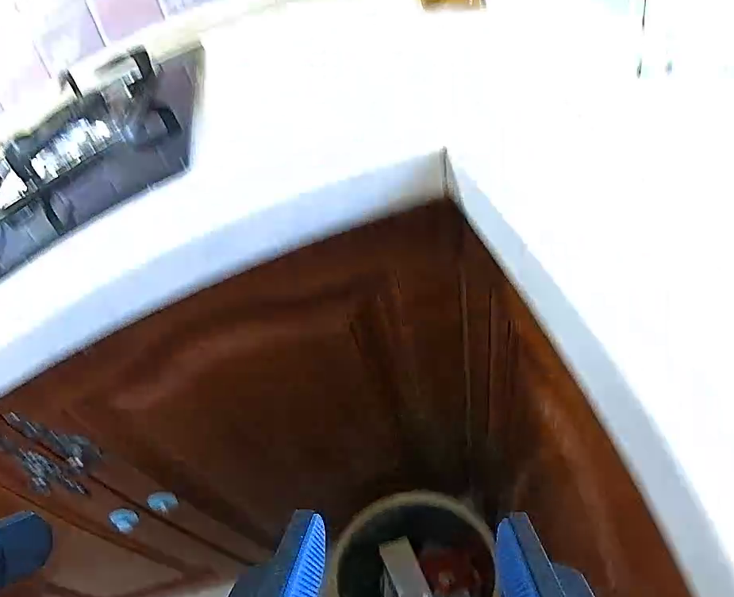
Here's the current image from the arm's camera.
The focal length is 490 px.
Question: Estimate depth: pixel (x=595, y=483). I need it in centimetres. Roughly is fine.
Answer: 29

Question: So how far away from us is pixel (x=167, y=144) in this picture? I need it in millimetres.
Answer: 403

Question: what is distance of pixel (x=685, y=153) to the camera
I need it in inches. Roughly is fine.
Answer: 12

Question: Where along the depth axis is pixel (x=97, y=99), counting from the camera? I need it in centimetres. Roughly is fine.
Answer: 48

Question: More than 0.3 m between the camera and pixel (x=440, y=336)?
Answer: yes

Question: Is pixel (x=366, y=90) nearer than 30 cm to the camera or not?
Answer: no

